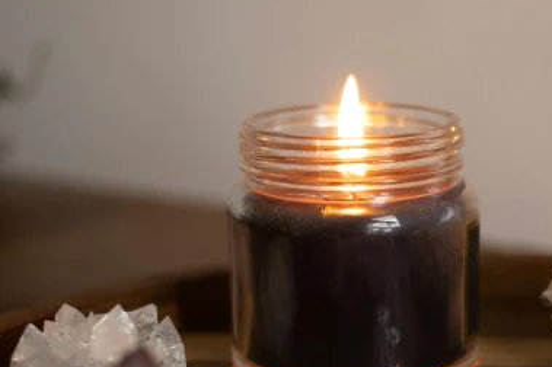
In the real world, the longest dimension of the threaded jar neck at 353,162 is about 58 mm.
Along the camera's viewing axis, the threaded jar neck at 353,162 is 438 mm out.
